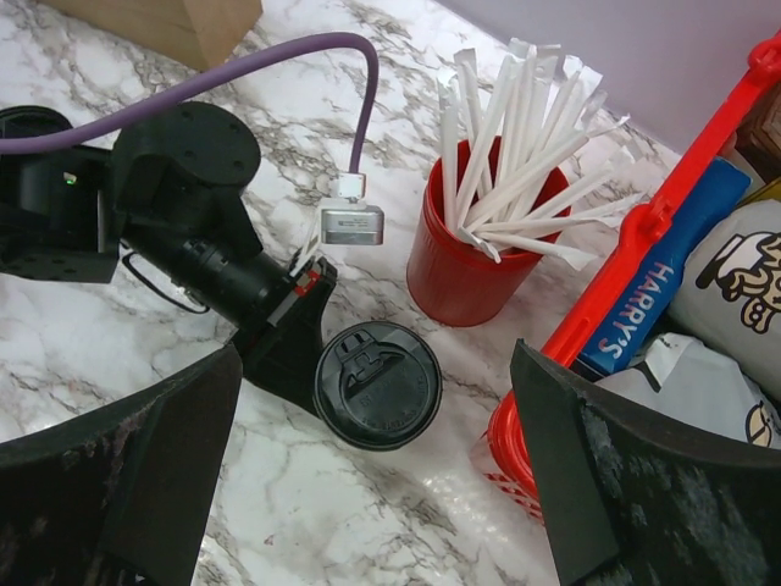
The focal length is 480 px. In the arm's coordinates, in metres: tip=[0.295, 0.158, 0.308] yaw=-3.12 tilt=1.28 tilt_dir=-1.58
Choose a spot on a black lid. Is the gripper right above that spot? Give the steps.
Black lid: at (378, 379)
Going straight down, the gripper lands at: (362, 432)
Offset right in the picture ≈ 0.011 m
Offset up in the picture ≈ 0.035 m
Picture right, in the arm's axes = (cos(yaw), sin(yaw)) = (cos(-3.12), sin(-3.12)) = (-1.000, -0.022)
Picture up, in the arm's axes = (-sin(yaw), cos(yaw)) = (0.022, -1.000)
Move = offset right × picture right + offset up × picture up = 0.011 × (-1.000, -0.022) + 0.035 × (0.022, -1.000) = (-0.010, -0.035) m
New position = tip + move = (0.295, 0.158) + (-0.010, -0.035) = (0.285, 0.123) m
Length of the move = √((-0.010)² + (-0.035)²) = 0.036 m
Lined up (within 0.02 m)? 0.036 ≥ 0.02, so no
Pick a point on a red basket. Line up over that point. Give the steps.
Red basket: at (500, 457)
Going straight down, the gripper lands at: (362, 432)
Offset right in the picture ≈ 0.056 m
Offset up in the picture ≈ -0.024 m
Picture right, in the arm's axes = (cos(yaw), sin(yaw)) = (cos(-3.12), sin(-3.12)) = (-1.000, -0.022)
Picture up, in the arm's axes = (-sin(yaw), cos(yaw)) = (0.022, -1.000)
Move = offset right × picture right + offset up × picture up = 0.056 × (-1.000, -0.022) + (-0.024) × (0.022, -1.000) = (-0.057, 0.023) m
New position = tip + move = (0.295, 0.158) + (-0.057, 0.023) = (0.238, 0.181) m
Length of the move = √((-0.057)² + 0.023²) = 0.061 m
Lined up before the move (within 0.02 m)? 0.061 ≥ 0.02, so no
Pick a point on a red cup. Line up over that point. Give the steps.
Red cup: at (459, 287)
Going straight down, the gripper lands at: (362, 432)
Offset right in the picture ≈ 0.077 m
Offset up in the picture ≈ 0.116 m
Picture right, in the arm's axes = (cos(yaw), sin(yaw)) = (cos(-3.12), sin(-3.12)) = (-1.000, -0.022)
Picture up, in the arm's axes = (-sin(yaw), cos(yaw)) = (0.022, -1.000)
Move = offset right × picture right + offset up × picture up = 0.077 × (-1.000, -0.022) + 0.116 × (0.022, -1.000) = (-0.074, -0.118) m
New position = tip + move = (0.295, 0.158) + (-0.074, -0.118) = (0.221, 0.040) m
Length of the move = √((-0.074)² + (-0.118)²) = 0.139 m
Lined up before the move (within 0.02 m)? 0.139 ≥ 0.02, so no
